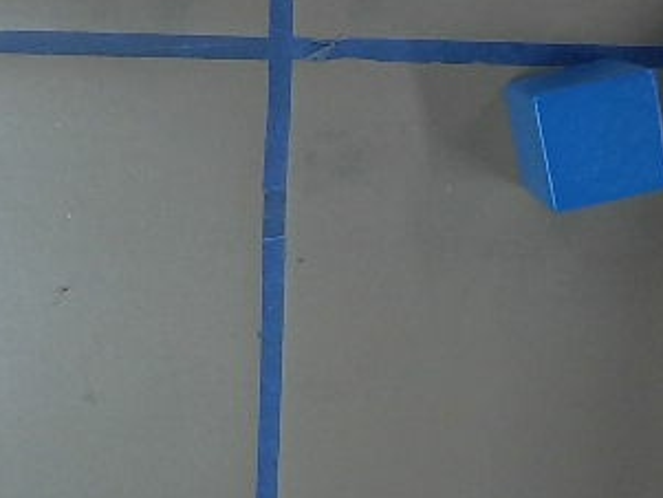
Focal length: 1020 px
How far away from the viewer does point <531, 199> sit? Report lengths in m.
Close to 0.458 m.

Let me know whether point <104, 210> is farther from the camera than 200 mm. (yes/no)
yes

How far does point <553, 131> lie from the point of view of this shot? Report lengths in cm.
Somewhere near 39.9 cm.

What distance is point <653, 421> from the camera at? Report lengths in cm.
Maybe 49.1 cm.

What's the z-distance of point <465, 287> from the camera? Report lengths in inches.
That's 18.4 in.

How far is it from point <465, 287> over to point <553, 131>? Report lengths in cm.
About 9.7 cm.

